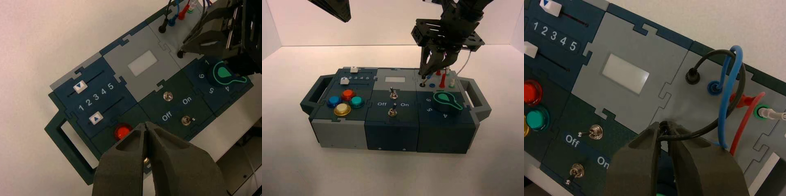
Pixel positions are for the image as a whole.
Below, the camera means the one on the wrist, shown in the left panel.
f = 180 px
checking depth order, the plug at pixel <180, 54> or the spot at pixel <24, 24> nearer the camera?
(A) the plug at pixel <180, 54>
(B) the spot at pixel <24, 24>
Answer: (A) the plug at pixel <180, 54>
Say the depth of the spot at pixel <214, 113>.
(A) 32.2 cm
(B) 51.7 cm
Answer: (A) 32.2 cm
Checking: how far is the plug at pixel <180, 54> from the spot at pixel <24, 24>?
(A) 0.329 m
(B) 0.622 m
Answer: (A) 0.329 m
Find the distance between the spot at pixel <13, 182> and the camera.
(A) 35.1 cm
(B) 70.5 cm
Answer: (A) 35.1 cm
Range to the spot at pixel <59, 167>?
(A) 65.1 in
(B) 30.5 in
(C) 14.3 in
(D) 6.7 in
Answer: (C) 14.3 in
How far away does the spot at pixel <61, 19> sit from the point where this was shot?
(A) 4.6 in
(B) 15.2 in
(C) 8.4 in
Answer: (B) 15.2 in
